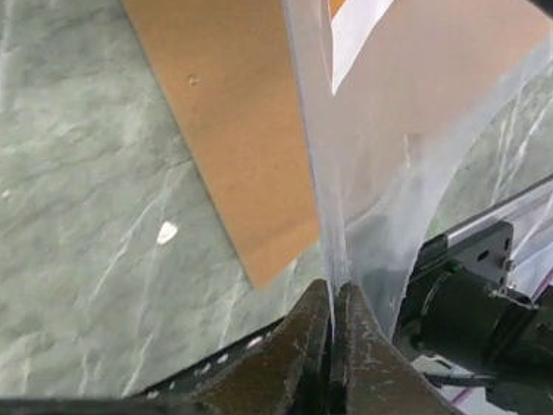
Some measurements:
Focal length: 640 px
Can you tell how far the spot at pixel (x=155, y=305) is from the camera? about 29.1 centimeters
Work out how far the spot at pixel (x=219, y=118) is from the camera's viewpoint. about 28.0 centimeters
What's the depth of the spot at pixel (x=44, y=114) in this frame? about 23.5 centimeters
